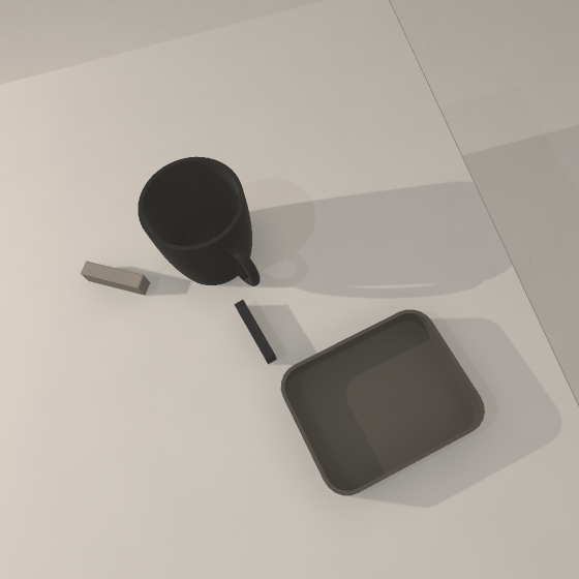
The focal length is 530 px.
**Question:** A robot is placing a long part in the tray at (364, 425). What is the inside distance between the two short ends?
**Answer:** 5.7 inches.

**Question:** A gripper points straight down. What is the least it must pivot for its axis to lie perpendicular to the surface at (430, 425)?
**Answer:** 0 degrees.

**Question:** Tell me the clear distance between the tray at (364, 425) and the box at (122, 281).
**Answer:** 6.8 inches.

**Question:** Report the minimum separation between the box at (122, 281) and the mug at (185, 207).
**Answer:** 1.2 inches.

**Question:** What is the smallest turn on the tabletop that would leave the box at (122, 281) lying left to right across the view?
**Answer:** 16 degrees.

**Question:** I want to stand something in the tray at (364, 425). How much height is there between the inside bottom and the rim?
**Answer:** 0.9 inches.

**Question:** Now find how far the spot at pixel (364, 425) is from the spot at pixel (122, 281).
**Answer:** 10.8 inches.

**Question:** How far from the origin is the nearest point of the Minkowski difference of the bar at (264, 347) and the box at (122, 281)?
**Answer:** 3.9 inches.

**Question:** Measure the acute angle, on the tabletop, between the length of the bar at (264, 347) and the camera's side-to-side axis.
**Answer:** 60 degrees.

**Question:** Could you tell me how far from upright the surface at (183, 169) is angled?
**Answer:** 0 degrees.

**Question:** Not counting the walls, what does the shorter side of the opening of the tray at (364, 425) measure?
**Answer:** 4.5 inches.

